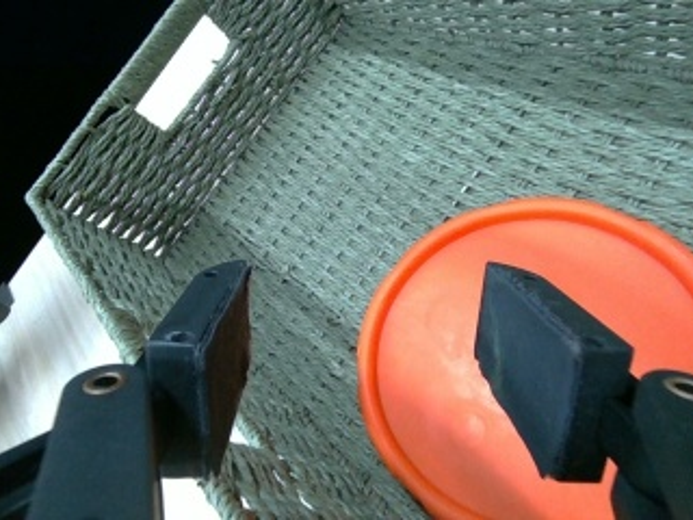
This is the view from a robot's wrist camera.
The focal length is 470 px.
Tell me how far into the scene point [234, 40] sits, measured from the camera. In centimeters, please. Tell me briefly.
Along the camera's viewing axis, point [234, 40] is 32.8 cm out.

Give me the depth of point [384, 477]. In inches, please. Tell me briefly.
Looking through the camera, point [384, 477] is about 9.1 in away.

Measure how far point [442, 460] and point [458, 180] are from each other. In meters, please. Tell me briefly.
The straight-line distance between point [442, 460] and point [458, 180] is 0.151 m.

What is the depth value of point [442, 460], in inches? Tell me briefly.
Measured from the camera, point [442, 460] is 8.0 in away.

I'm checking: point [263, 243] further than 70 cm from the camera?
no

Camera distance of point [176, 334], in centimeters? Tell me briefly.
Relative to the camera, point [176, 334] sits at a depth of 7.1 cm.

